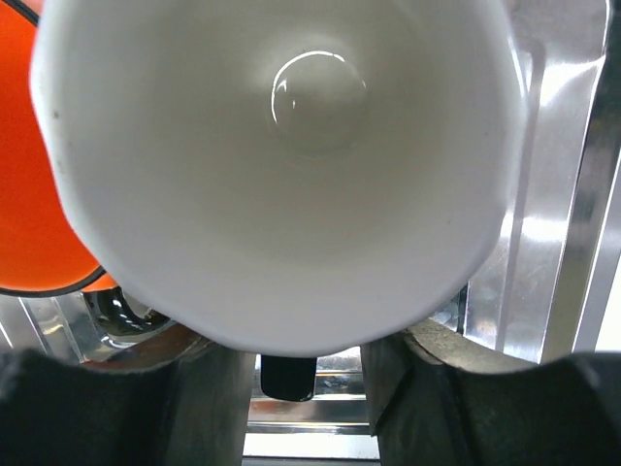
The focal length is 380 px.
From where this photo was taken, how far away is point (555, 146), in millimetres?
The depth is 163 mm.

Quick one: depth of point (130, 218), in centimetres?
Estimated at 8 cm.

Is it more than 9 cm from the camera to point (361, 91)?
Yes

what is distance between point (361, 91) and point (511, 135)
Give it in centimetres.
I'd say 8 cm.

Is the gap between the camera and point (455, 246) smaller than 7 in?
Yes

